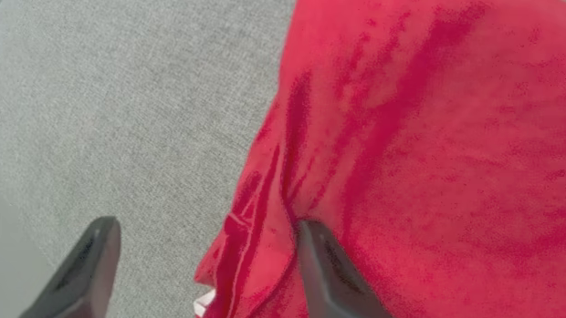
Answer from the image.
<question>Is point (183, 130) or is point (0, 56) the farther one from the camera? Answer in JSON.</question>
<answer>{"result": "point (0, 56)"}</answer>
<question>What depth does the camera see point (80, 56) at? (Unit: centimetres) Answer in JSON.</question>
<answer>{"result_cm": 26.3}</answer>
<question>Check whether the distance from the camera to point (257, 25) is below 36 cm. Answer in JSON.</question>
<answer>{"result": true}</answer>
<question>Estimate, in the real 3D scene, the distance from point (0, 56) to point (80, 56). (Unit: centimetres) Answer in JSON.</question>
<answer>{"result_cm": 10.9}</answer>
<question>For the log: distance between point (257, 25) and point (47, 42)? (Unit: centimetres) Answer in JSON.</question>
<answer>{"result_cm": 17.3}</answer>
